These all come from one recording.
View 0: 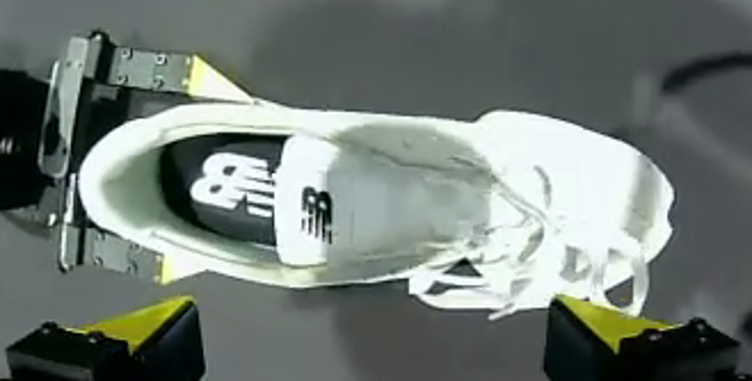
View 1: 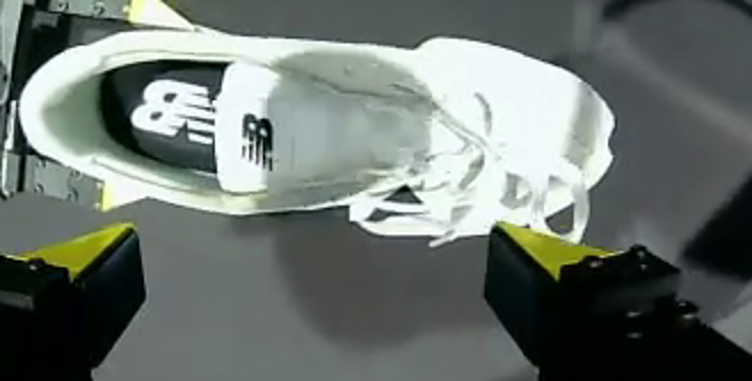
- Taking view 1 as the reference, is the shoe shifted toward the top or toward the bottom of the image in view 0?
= toward the bottom
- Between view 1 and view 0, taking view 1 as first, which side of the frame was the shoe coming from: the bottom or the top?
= the top
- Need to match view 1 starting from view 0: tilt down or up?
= down
